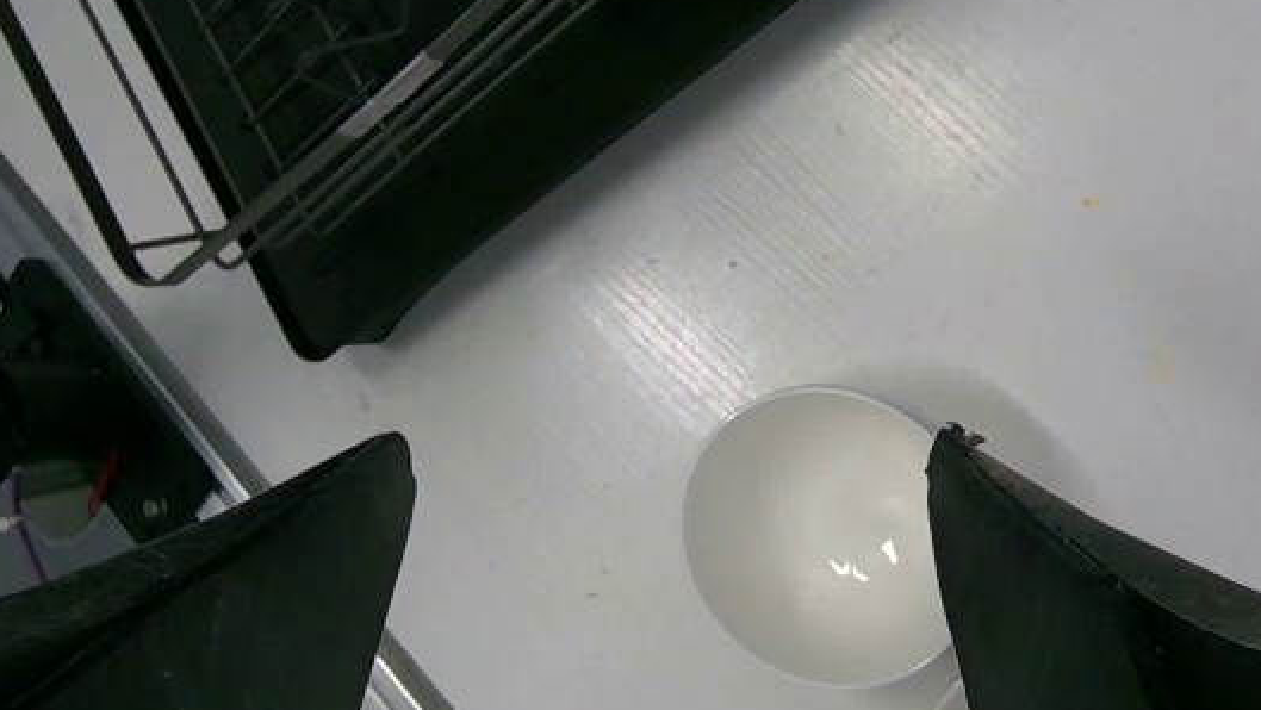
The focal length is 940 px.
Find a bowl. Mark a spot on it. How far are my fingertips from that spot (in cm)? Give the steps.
Where the fingertips would meet: at (663, 457), depth ≈ 14.9 cm
Bowl: at (809, 549), depth ≈ 42.8 cm
Forward = object depth − fingertip depth = 42.8 − 14.9 = 27.9 cm
Right of the fingertips ≈ 5.6 cm
Down from the fingertips ≈ 7.6 cm
Straight-line distance = √(forward² + right² + down²) = √(27.9² + 5.6² + 7.6²) = 29.5 cm
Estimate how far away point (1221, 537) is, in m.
0.368
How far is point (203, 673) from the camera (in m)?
0.088
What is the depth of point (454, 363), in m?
0.490
